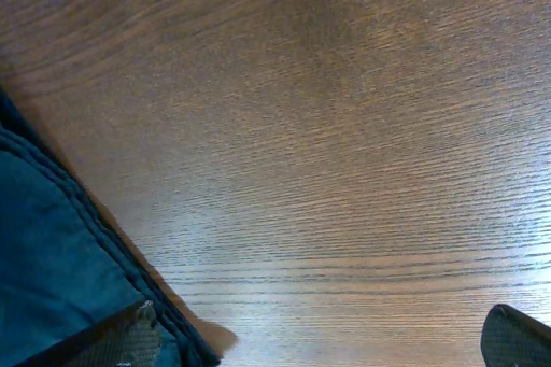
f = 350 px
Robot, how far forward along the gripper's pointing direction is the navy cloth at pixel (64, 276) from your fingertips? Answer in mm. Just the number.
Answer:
147
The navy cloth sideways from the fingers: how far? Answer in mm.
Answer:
left: 203
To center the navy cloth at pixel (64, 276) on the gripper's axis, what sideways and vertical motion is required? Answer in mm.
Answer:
left: 203, down: 101
